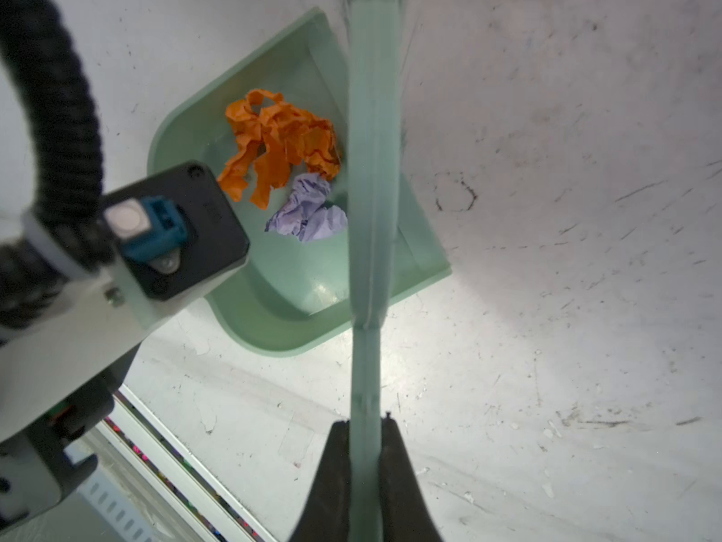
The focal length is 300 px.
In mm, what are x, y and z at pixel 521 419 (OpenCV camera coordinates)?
(94, 81, 181)

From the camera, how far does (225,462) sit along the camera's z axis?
0.237 meters

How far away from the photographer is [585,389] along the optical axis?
6.69 inches

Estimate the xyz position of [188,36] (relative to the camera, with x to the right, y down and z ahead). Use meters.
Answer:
(-0.102, -0.129, 0.175)

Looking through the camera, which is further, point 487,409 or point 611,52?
point 487,409

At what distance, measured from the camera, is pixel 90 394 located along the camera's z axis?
11.4 centimetres

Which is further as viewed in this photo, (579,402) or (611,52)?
(579,402)

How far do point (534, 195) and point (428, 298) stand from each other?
0.244 feet

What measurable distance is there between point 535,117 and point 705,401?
0.531ft

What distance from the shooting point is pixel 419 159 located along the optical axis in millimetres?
163

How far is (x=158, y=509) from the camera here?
0.869 ft

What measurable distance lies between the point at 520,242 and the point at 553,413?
9.5 cm

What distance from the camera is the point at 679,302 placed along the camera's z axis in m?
0.152

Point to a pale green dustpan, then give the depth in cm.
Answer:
[299,282], 19.3 cm

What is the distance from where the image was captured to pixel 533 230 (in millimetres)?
159

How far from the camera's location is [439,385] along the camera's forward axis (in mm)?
188

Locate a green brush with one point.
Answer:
[371,188]

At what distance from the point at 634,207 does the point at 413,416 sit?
160mm

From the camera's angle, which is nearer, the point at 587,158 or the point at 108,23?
the point at 587,158
